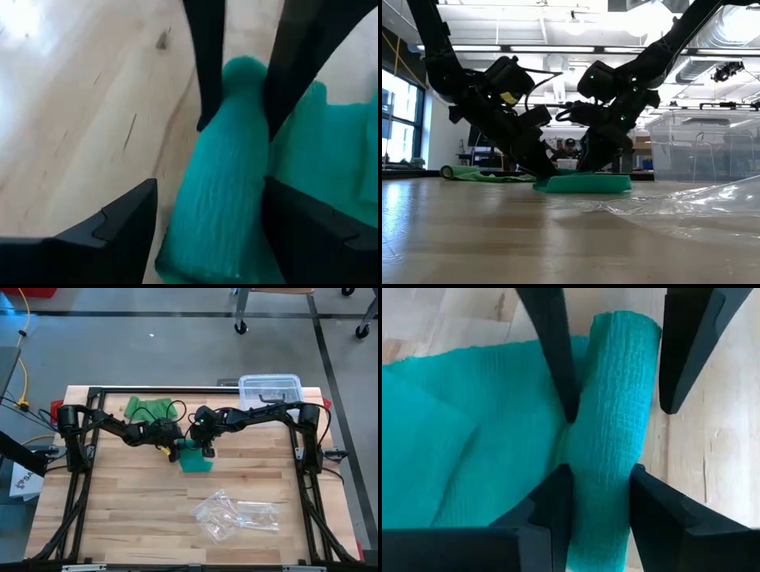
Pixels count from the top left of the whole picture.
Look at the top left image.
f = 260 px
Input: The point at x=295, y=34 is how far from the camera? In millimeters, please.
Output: Depth: 102 millimeters.
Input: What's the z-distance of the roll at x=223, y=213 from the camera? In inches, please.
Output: Around 3.5 inches.
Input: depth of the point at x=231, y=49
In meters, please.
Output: I'd say 0.167 meters.
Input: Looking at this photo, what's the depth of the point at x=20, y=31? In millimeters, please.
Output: About 164 millimeters.
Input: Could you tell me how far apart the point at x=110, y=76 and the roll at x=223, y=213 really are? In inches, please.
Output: Estimated: 4.2 inches.
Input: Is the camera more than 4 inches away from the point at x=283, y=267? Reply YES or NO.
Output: NO
